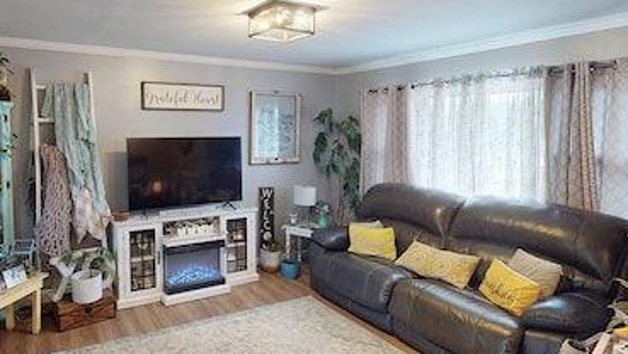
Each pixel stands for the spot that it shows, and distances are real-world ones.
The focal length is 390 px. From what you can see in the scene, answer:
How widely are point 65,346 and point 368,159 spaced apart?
3523 millimetres

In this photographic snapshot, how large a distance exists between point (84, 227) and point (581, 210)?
3797 millimetres

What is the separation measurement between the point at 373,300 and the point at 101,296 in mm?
2241

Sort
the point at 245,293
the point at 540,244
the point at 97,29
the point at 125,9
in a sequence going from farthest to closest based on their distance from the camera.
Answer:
the point at 245,293 → the point at 540,244 → the point at 97,29 → the point at 125,9

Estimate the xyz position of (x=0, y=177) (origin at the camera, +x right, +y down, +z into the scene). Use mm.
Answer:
(-2523, 13, 2678)

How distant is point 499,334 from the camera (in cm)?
266

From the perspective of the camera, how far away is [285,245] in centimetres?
469

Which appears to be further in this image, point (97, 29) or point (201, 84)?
point (201, 84)

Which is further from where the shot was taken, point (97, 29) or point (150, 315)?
point (150, 315)

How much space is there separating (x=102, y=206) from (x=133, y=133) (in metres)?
0.80

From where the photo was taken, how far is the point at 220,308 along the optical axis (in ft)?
11.5

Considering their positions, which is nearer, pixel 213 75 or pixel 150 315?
pixel 150 315

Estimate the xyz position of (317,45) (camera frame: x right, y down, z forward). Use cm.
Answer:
(-2, -123, 364)

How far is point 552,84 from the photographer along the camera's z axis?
3458 mm

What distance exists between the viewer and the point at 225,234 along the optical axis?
3.91m

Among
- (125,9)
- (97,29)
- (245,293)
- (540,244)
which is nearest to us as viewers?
(125,9)

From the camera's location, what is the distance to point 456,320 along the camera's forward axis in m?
2.83

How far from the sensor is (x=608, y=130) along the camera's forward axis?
127 inches

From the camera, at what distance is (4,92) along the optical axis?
261cm

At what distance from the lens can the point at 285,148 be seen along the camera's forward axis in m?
4.76

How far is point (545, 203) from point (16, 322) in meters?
4.27

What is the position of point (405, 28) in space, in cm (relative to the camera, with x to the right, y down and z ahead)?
(66, -116, 318)

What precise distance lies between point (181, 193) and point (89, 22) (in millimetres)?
1776
